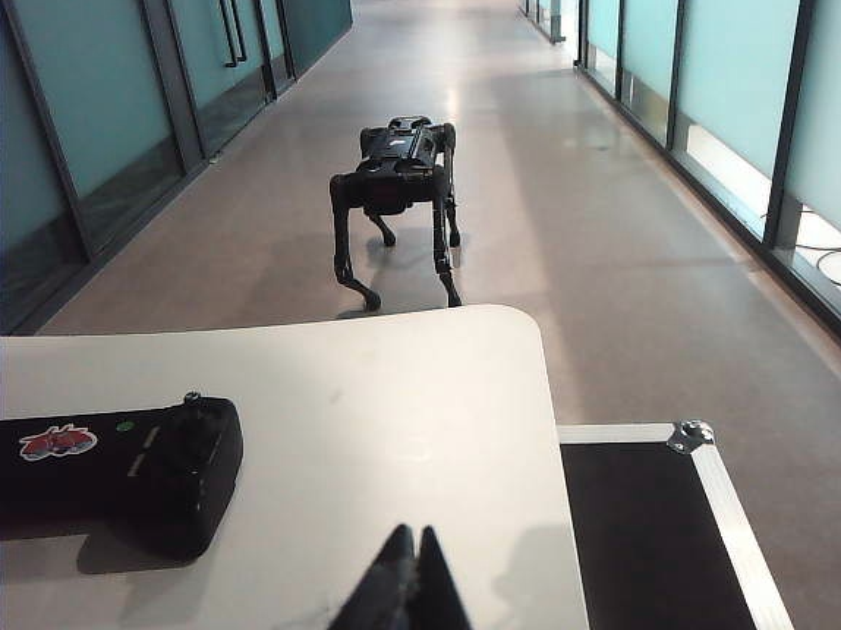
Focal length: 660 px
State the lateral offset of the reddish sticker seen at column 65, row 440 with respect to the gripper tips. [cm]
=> Left by 25.6 cm.
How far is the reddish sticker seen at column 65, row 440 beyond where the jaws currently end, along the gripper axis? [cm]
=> 24.0 cm.
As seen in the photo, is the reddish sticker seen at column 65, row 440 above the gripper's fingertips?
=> Yes.
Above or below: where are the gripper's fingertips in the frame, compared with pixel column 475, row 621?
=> Above.
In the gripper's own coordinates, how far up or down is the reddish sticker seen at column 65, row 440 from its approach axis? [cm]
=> Down by 22.9 cm.
